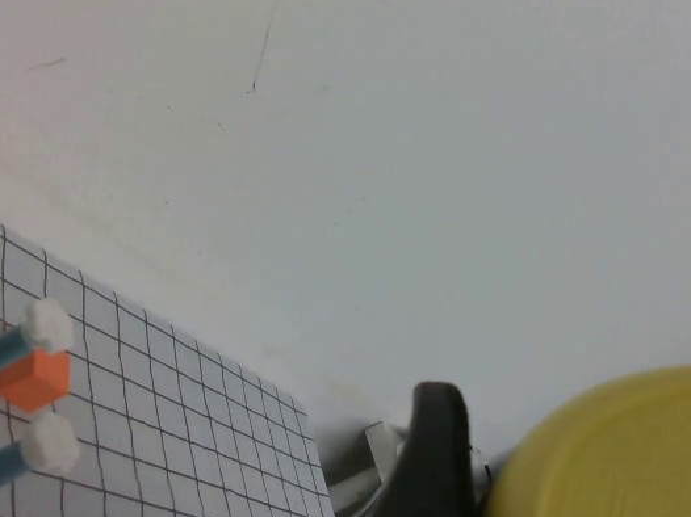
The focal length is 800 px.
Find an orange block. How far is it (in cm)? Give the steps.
Position in the image: (36, 381)
Endpoints: (3, 398), (70, 362)
Span in the image = sqrt((70 - 3)**2 + (398 - 362)**2) = 76 px
Actual span ~ 6.0 cm
Depth = focal length * actual span / span in the image = 800 * 6.0 / 76 = 63.2 cm
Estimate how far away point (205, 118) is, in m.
0.692
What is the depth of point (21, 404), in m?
0.652
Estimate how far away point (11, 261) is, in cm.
71.9
